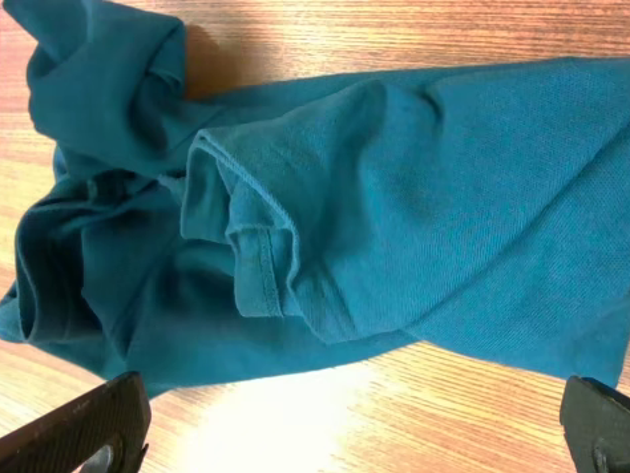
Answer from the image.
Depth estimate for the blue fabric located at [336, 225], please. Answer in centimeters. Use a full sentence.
The distance between the lens and the blue fabric is 19.4 centimetres.

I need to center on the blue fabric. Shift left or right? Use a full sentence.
To center on the blue fabric, the arm must translate left.

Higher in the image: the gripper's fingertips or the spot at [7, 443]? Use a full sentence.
The gripper's fingertips are higher in the image.

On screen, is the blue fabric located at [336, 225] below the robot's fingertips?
No.

